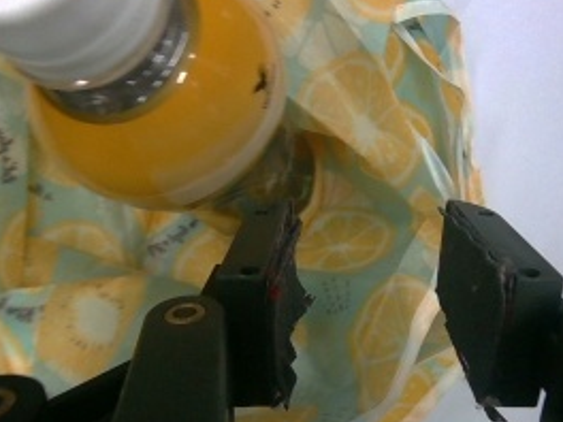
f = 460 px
Report the point-to-point distance between the spot at <448, 175> and the light located at <163, 128>. About 4.6 in
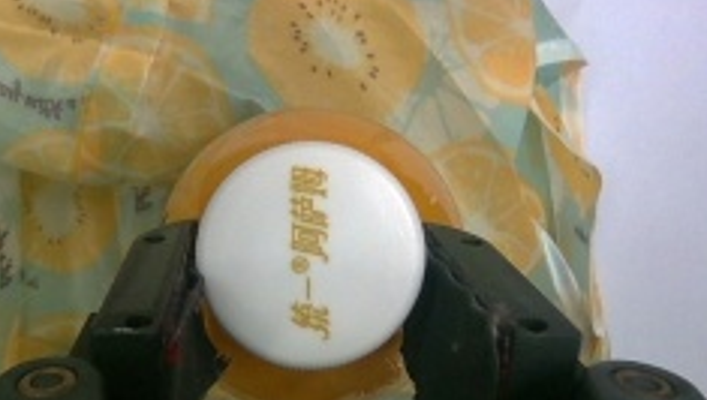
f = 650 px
Report the point-to-point distance between the bottle located at <308, 257> and the spot at <31, 61>. About 4.7 in
